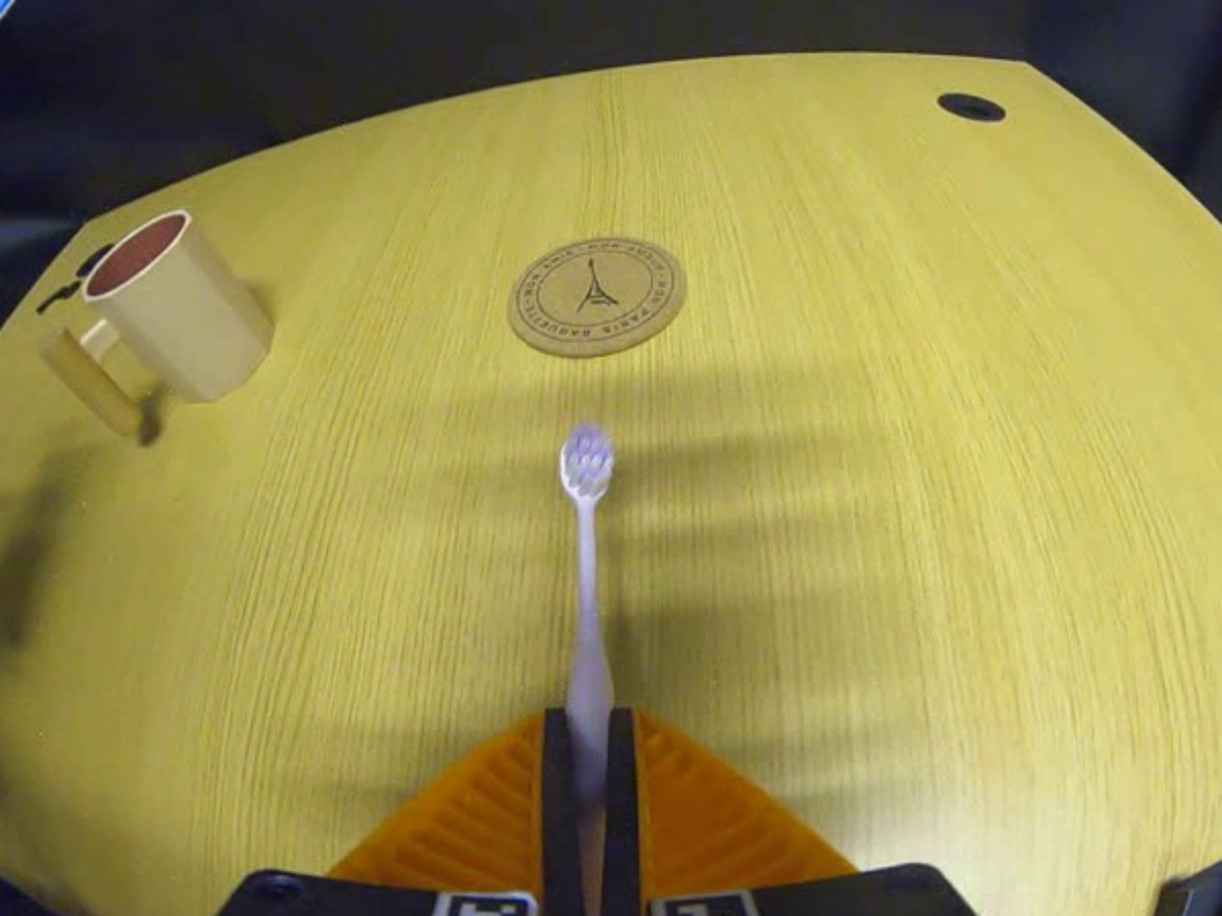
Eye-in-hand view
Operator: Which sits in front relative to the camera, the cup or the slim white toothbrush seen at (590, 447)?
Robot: slim white toothbrush
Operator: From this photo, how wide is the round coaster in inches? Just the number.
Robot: 3.4
